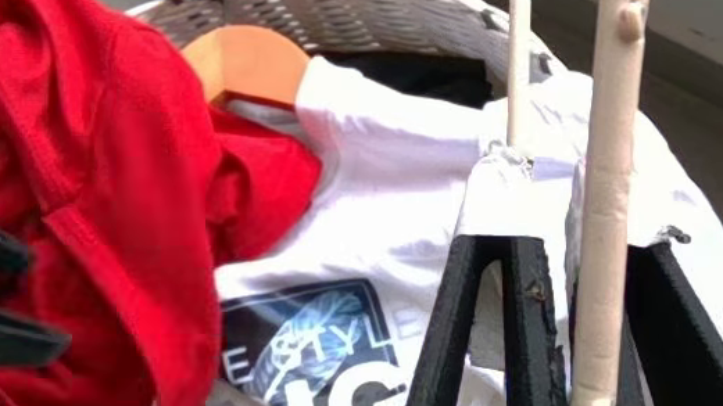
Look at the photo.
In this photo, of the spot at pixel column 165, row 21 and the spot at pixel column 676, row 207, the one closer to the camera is the spot at pixel column 676, row 207.
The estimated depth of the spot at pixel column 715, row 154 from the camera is 76 centimetres.
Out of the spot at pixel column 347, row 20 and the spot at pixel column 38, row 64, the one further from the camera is the spot at pixel column 347, row 20.
